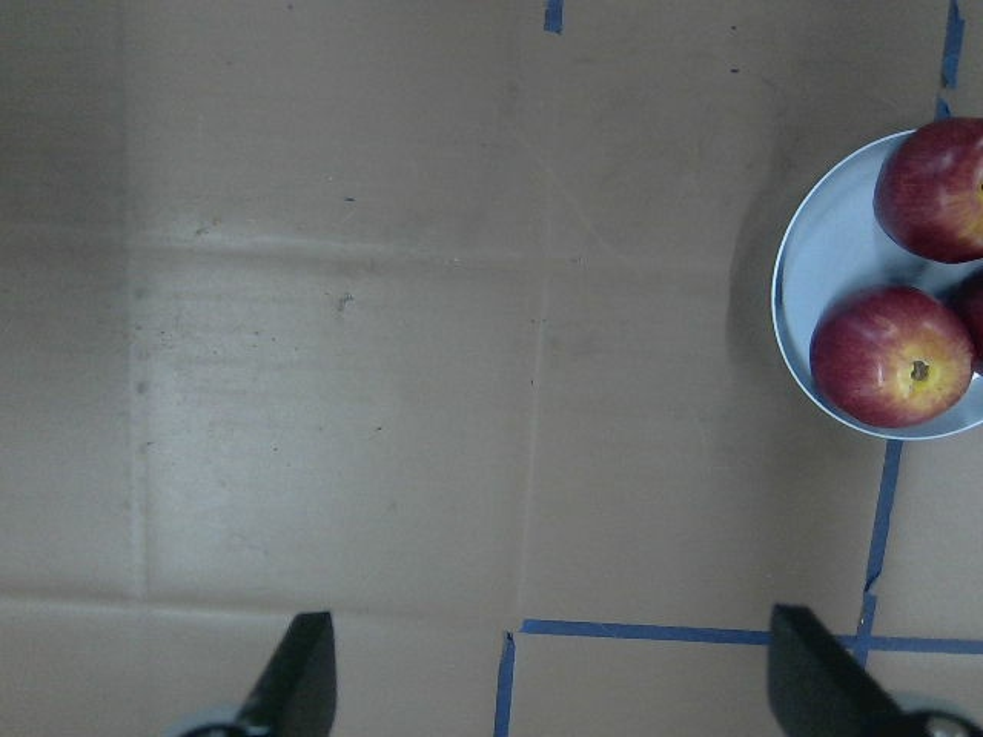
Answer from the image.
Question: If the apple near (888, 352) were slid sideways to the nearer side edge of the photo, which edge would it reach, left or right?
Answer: Right.

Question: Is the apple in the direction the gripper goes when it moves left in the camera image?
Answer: No.

